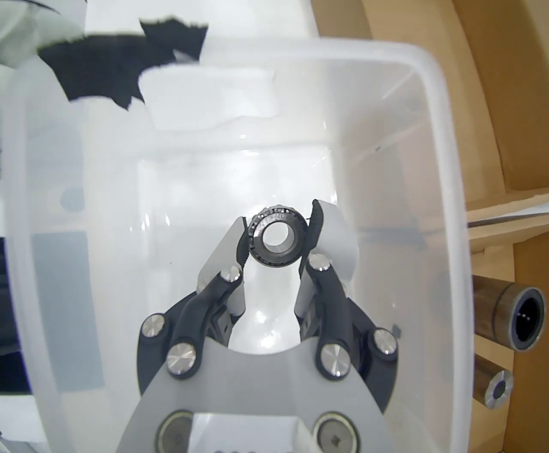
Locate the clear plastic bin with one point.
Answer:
[433,205]

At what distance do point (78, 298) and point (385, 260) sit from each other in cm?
23.7

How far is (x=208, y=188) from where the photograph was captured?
17.3cm

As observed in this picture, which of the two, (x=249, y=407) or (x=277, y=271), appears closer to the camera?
(x=249, y=407)

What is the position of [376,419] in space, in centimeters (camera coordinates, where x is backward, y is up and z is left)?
(-4.5, -4.8, -2.6)

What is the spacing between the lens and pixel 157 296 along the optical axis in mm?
163

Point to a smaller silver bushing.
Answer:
(496,388)

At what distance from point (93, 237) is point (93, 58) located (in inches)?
5.29

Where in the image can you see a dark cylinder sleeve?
(509, 312)

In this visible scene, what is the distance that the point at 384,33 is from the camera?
0.198 metres

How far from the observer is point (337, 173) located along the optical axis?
0.602ft

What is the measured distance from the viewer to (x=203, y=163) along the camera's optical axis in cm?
17.3

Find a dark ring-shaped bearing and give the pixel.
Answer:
(275, 236)

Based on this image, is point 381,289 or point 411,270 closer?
point 411,270

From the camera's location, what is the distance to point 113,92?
0.092m

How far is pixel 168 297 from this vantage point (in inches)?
6.48

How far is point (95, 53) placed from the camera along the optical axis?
7.5 centimetres

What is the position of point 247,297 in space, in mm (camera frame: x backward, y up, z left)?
(-173, -68, 18)

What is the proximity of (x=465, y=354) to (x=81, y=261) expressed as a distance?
259mm

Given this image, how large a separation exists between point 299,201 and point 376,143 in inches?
2.95

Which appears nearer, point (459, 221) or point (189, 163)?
point (459, 221)
